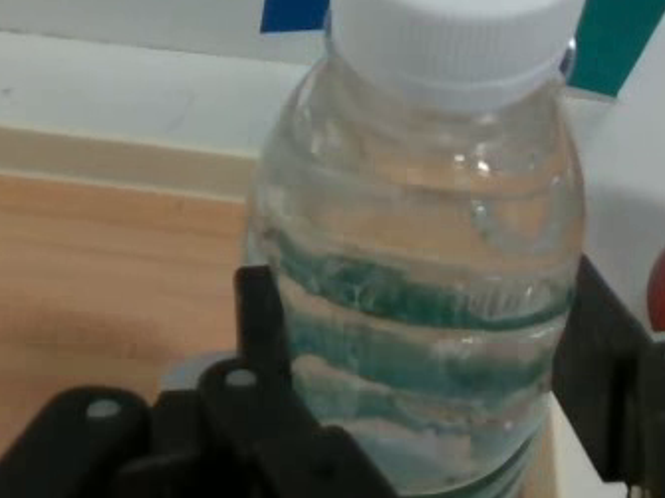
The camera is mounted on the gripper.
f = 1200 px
| estimated depth of the surface at (384, 373) | 186 millimetres |
| the surface at (217, 223) ↔ the surface at (407, 375) distance | 177 millimetres |
| depth at the surface at (2, 56) | 379 millimetres |
| the surface at (217, 223) camera range | 355 millimetres |
| the surface at (233, 169) depth (from camera) | 352 millimetres |
